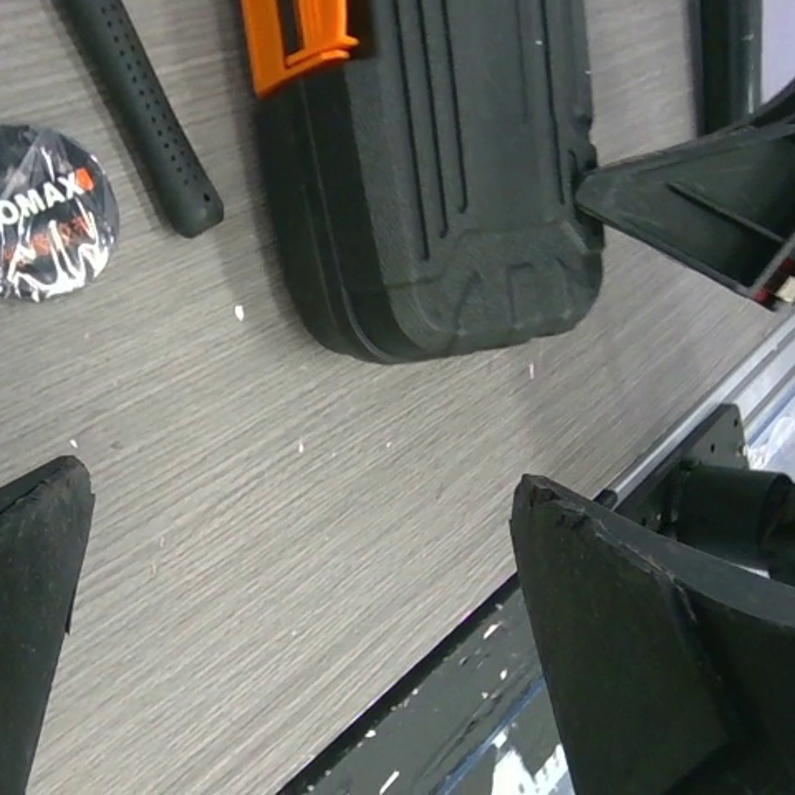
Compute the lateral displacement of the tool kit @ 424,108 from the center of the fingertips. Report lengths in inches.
About 1.7 in right, I think.
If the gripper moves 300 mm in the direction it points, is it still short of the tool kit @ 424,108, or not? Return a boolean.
false
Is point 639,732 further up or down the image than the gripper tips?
Point 639,732 is further down in the image.
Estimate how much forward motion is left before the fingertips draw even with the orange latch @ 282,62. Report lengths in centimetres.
About 16.9 cm.
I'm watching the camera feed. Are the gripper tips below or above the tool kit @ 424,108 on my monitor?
In the 2D image, the gripper tips are below the tool kit @ 424,108.
